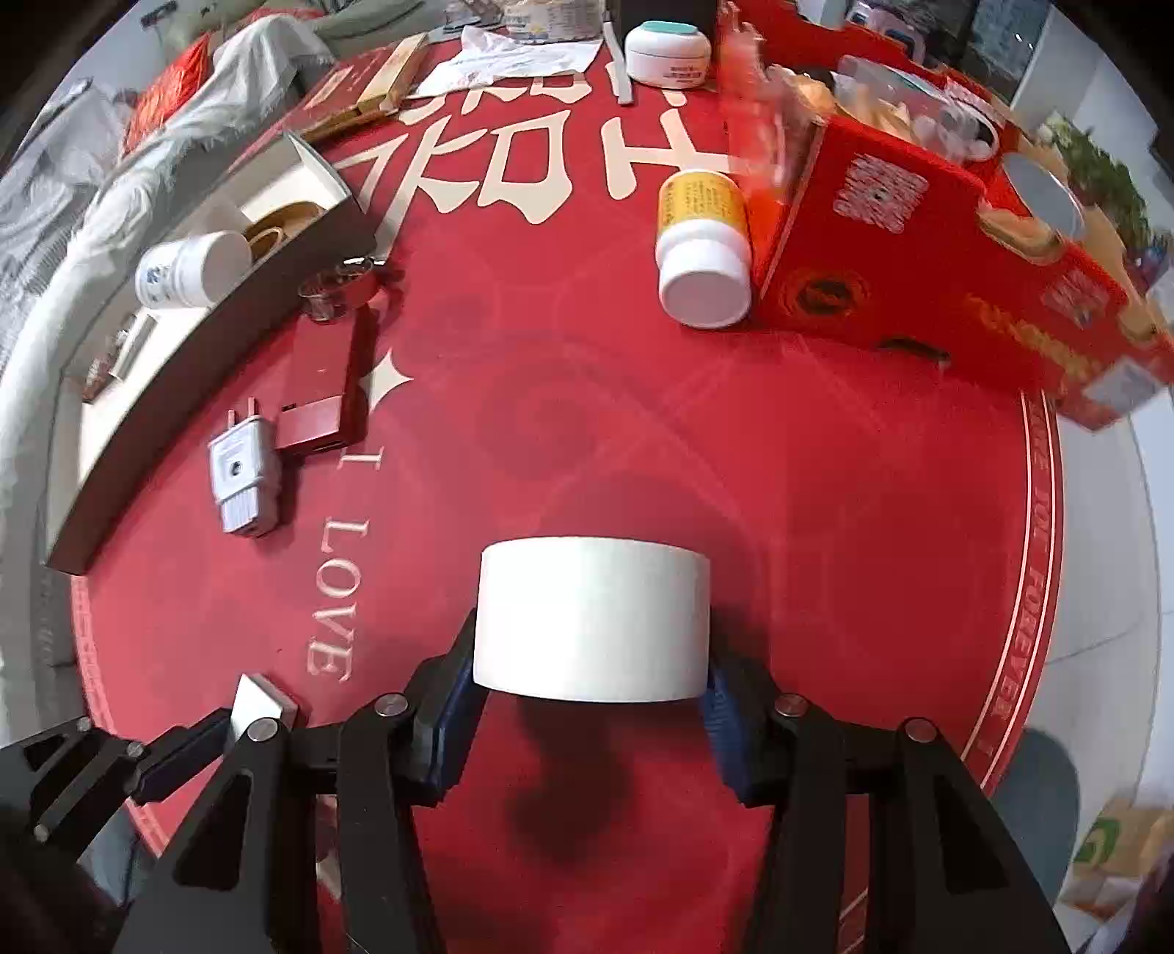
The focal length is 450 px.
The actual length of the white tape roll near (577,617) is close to 4.7 centimetres.
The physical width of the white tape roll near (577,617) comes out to 2.9 centimetres.
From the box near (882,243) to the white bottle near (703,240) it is 5.8 centimetres.
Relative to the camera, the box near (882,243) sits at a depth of 9.7 centimetres.
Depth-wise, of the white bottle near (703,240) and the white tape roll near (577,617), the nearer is the white tape roll.
